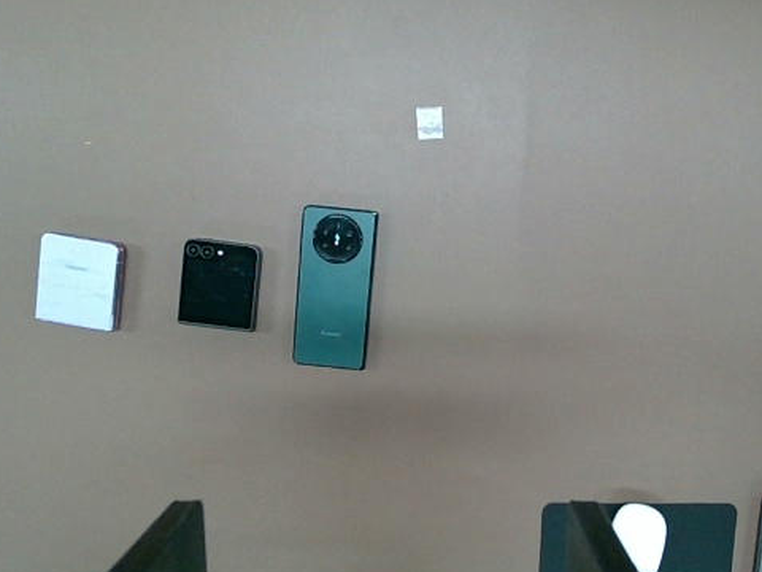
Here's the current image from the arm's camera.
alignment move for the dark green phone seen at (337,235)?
2.9 inches to the left / 2.8 inches up

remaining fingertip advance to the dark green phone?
16.8 inches

